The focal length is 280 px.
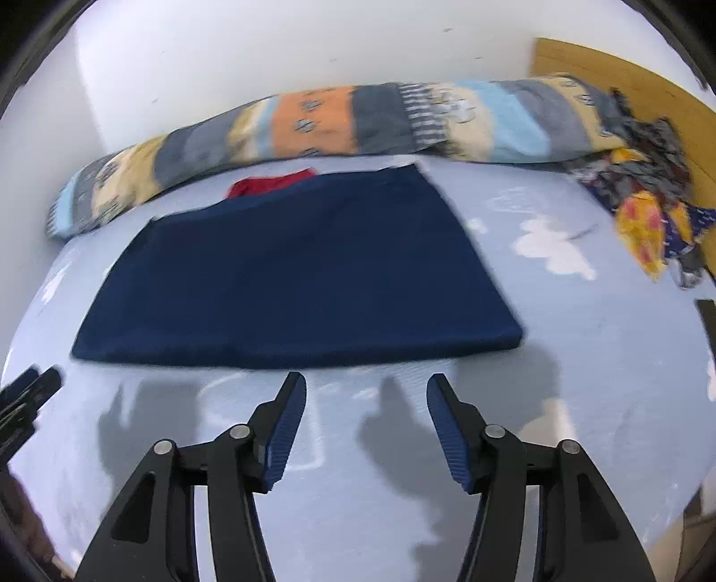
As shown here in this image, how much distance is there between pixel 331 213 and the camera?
0.299 metres

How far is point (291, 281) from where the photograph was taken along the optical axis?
0.805 feet

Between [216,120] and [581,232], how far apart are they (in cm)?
73.3

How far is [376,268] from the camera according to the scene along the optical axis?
9.91 inches

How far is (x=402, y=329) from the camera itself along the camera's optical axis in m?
0.212

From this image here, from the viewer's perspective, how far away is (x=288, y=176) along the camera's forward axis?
0.414 meters

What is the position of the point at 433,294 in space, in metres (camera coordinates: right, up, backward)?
(0.060, 0.010, -0.233)

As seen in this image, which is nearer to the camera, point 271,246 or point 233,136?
point 271,246

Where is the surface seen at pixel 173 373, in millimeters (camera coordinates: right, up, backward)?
(-173, -62, -200)

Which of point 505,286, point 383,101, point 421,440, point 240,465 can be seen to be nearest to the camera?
point 240,465

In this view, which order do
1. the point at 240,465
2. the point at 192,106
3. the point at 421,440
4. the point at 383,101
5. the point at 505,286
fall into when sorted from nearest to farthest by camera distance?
1. the point at 240,465
2. the point at 421,440
3. the point at 505,286
4. the point at 383,101
5. the point at 192,106

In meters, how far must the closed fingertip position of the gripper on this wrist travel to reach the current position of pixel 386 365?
0.074

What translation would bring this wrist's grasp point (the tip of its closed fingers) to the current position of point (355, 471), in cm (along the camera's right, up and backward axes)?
(-0.6, -7.0, -2.4)

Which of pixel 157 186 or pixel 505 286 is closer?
pixel 505 286

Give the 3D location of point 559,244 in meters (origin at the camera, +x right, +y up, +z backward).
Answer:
(0.251, 0.079, -0.281)

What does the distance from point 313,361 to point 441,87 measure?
59.3 cm

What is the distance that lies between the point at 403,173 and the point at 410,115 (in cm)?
17.5

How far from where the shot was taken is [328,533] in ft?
0.410

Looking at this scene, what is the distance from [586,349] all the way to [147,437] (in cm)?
39.8

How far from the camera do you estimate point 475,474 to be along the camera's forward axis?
0.200ft

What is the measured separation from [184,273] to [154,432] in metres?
0.178

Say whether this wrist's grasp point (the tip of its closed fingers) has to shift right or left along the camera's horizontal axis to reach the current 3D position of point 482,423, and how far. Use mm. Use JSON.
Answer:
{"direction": "right", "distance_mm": 38}

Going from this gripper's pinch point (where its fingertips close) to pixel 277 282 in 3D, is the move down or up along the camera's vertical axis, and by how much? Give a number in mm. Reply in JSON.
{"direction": "up", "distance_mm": 58}

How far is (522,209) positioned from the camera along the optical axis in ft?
1.081

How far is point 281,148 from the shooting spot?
474mm

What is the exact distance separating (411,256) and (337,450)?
185 mm
